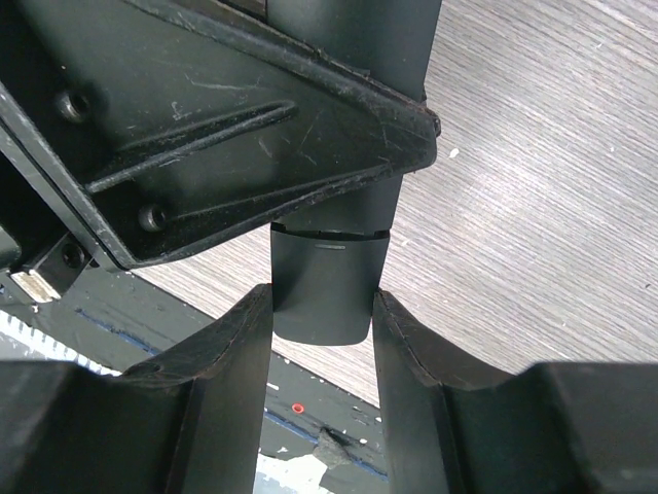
Question: which one is more distant the surface at 474,366 or the surface at 539,344
1) the surface at 539,344
2) the surface at 474,366
Answer: 1) the surface at 539,344

Question: Given the surface at 250,414 and the surface at 369,449, return the one closer to the camera.
1) the surface at 369,449
2) the surface at 250,414
Answer: 2) the surface at 250,414

Question: What's the z-distance of the surface at 32,176 from the camera?
1) 2.2 centimeters
2) 4.3 centimeters
3) 8.3 centimeters
Answer: 3) 8.3 centimeters

Question: If you stretched a string from the surface at 32,176 straight to the surface at 369,449, how long would it be?
1) 32.0 centimeters
2) 22.2 centimeters
Answer: 1) 32.0 centimeters

Question: How far is the surface at 539,344 to the surface at 250,414?
1) 43.0 centimeters
2) 23.2 centimeters
Answer: 2) 23.2 centimeters

Question: i need the depth for the surface at 46,83
1) 4.2 centimeters
2) 8.1 centimeters
3) 2.2 centimeters
4) 15.5 centimeters
Answer: 2) 8.1 centimeters

Question: Tell me if the surface at 427,437 is beyond 3 centimeters from the camera.
1) Yes
2) No
Answer: 1) Yes

